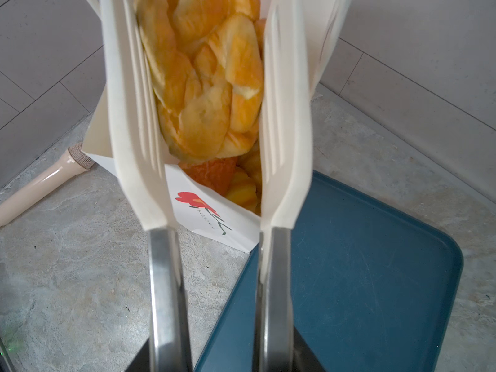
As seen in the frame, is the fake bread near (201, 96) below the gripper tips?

No.

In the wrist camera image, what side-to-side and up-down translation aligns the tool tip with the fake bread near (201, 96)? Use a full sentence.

The horizontal and vertical correction to target the fake bread near (201, 96) is 0.7 centimetres left and 8.4 centimetres up.

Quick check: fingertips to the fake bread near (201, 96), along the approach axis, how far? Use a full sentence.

In the pointing direction, the distance still to close between the jaws and the fake bread near (201, 96) is 3.8 centimetres.

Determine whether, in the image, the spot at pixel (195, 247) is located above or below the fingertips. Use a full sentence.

In the image, the spot at pixel (195, 247) is above the fingertips.

